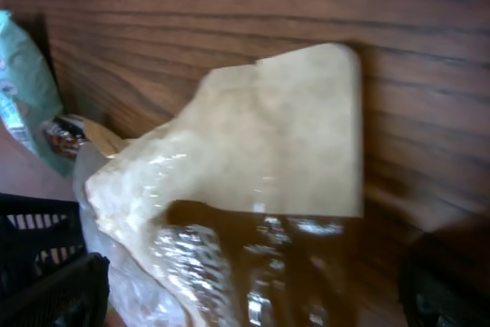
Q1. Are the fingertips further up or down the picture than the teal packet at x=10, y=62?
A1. Down.

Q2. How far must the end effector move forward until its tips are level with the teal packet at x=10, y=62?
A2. Roughly 13.1 cm.

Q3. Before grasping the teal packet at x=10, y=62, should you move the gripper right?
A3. No.

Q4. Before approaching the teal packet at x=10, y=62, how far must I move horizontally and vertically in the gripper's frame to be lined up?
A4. 16.7 cm to the left, 5.1 cm up.

